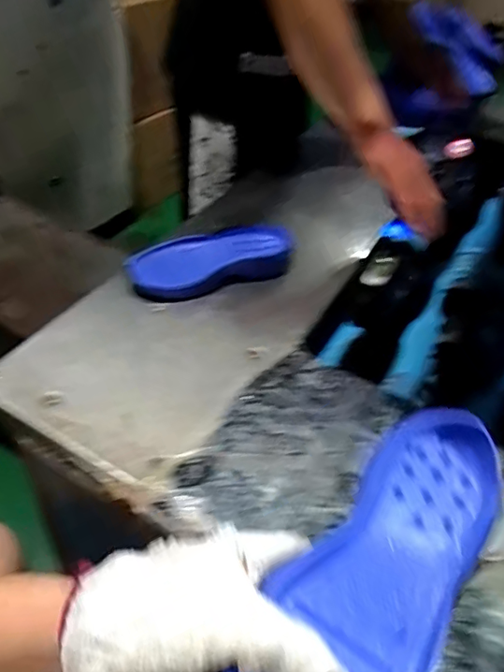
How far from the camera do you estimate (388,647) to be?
0.254m

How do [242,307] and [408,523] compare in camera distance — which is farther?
[242,307]

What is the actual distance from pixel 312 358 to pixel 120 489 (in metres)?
0.238

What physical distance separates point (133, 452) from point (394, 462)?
243 mm

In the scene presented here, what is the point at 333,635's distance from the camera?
253 mm

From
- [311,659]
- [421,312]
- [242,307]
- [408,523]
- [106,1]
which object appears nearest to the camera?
[311,659]

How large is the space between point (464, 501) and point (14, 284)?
3.006 feet

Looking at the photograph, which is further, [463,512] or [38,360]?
[38,360]

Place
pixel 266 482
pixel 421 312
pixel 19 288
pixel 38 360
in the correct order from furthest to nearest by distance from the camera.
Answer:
pixel 19 288
pixel 421 312
pixel 38 360
pixel 266 482

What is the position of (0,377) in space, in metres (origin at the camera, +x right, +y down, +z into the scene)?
(-0.237, 0.040, 0.495)

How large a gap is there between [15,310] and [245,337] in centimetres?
59.3

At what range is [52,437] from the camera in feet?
1.518

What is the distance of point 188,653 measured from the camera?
0.719 feet

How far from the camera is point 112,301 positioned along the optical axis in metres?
0.595

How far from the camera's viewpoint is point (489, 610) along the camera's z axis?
1.274ft

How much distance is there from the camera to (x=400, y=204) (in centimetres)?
64.7

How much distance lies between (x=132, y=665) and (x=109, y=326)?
387 millimetres

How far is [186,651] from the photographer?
219mm

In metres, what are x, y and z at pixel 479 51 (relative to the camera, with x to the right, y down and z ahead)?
(0.400, -0.500, 0.998)

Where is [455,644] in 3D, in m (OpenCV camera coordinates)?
(0.142, 0.216, 0.368)

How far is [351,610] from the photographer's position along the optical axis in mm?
259

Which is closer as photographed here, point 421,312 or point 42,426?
point 42,426

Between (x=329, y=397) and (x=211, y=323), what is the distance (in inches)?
6.28
